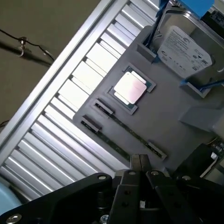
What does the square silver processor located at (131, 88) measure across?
About 42 mm.

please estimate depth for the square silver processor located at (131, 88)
I'd say 295 mm.

